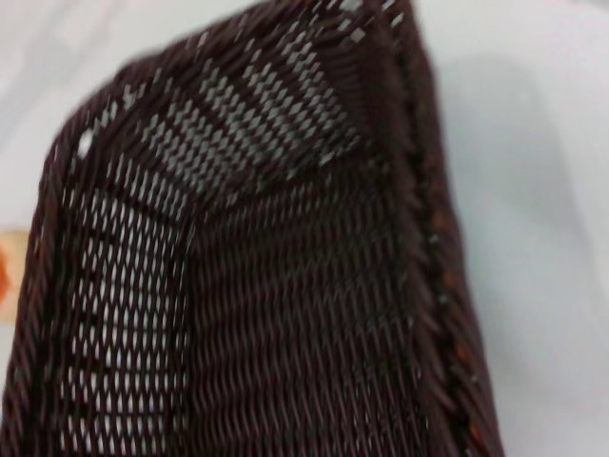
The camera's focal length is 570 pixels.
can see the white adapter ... Nope.
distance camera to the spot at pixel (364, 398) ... 27.9 cm.
